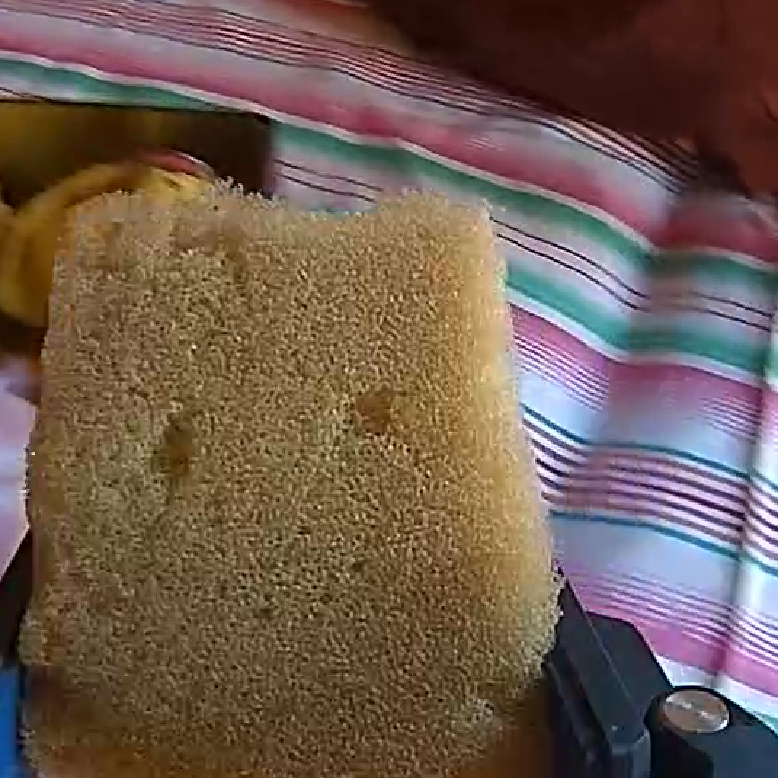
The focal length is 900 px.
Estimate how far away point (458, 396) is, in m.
0.099
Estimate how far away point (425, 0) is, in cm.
40.9
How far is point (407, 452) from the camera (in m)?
0.095
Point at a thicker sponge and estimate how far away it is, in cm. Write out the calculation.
Pixel: (287, 503)
Endpoints: (28, 511), (552, 544)
Size in the image = √((552 − 28)² + (544 − 511)²) = 525 px
Real size ≈ 5.7 cm
Depth = focal length × real size ÷ size in the image = 900 × 5.7 ÷ 525 = 9.8 cm
